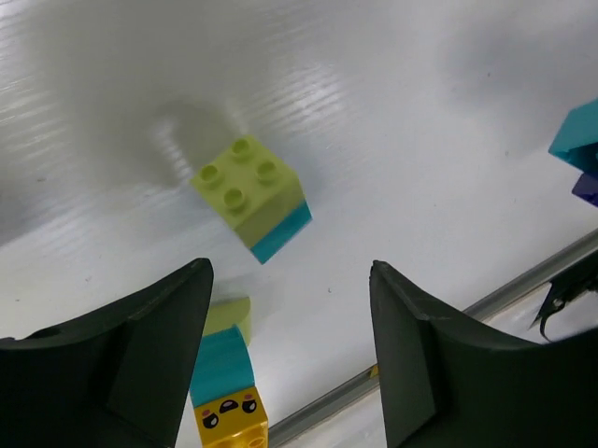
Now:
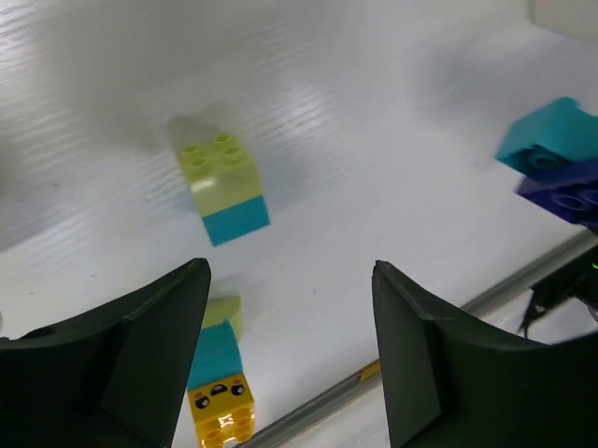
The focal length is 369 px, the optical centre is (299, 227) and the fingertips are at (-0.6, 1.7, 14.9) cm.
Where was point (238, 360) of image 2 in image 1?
[249, 371]
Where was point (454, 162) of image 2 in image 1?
[486, 151]
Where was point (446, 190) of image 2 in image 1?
[474, 181]
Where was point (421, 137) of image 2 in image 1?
[452, 123]
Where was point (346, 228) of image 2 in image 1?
[365, 223]
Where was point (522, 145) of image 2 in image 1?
[588, 138]
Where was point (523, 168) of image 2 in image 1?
[583, 164]
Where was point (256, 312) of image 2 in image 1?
[266, 313]
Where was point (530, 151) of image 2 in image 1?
[596, 146]
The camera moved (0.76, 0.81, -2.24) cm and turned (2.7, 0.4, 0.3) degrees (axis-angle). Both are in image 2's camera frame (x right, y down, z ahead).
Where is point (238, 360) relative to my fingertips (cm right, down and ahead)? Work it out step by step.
In image 1: (249, 371)
Lens distortion: small
Corrected for the turn = (249, 371) rotated by (-2.7, -0.4, -0.3) degrees = (246, 392)
Disparity in y = 392 - 360 = 32 px
Pixels from centre = 392 - 227 = 165 px
Depth = (focal length * move down - pixels from centre * move ahead) / disparity = (369 * 0.81 - 165 * (-2.24)) / 32 = (298.89 - (-369.6)) / 32 = 668.49 / 32 = 20.9 cm
Right of the camera = (x - centre x) * depth / focal length = (238 - 299) * 20.9 / 369 = -3.5 cm
Down from the camera = (y - centre y) * depth / focal length = (360 - 227) * 20.9 / 369 = 7.5 cm
From the fingertips = (right, down, depth) - fingertips = (-3.5, 7.5, 20.9) - (-0.6, 1.7, 14.9) = (-2.9, 5.8, 6.0) cm
Is that point where the fingertips would close? no
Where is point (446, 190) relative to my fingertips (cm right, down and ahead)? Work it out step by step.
In image 1: (474, 181)
Lens distortion: small
Corrected for the turn = (474, 181) rotated by (-2.7, -0.4, -0.3) degrees = (470, 198)
Disparity in x = 470 - 446 = 24 px
Pixels from centre = 470 - 299 = 171 px
Depth = (focal length * move right - pixels from centre * move ahead) / disparity = (369 * 0.76 - 171 * (-2.24)) / 24 = (280.44 - (-383.04)) / 24 = 663.48 / 24 = 27.6 cm
Right of the camera = (x - centre x) * depth / focal length = (446 - 299) * 27.6 / 369 = 11.0 cm
Down from the camera = (y - centre y) * depth / focal length = (190 - 227) * 27.6 / 369 = -2.8 cm
From the fingertips = (right, down, depth) - fingertips = (11.0, -2.8, 27.6) - (-0.6, 1.7, 14.9) = (11.6, -4.5, 12.7) cm
Is that point where the fingertips would close? no
